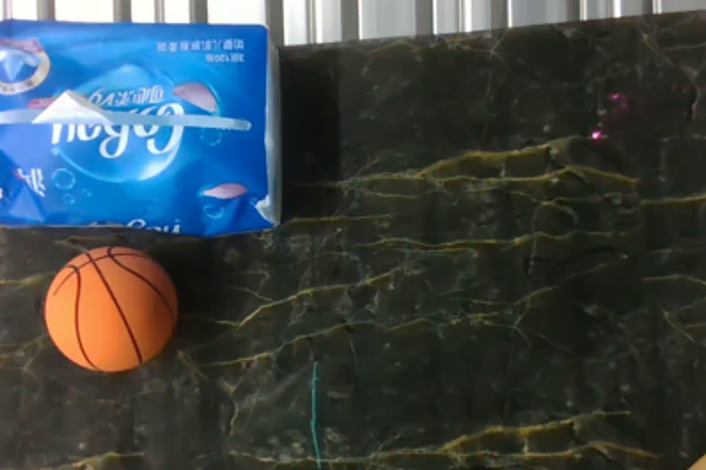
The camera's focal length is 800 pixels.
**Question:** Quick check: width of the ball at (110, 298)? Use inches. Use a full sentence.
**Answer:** The ball at (110, 298) is roughly 2.3 inches across.

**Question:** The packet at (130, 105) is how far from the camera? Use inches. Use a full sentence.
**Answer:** The distance between the lens and the packet at (130, 105) is 14.6 inches.

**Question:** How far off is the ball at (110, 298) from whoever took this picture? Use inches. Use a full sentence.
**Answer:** The ball at (110, 298) lies at roughly 14.3 inches from the camera.

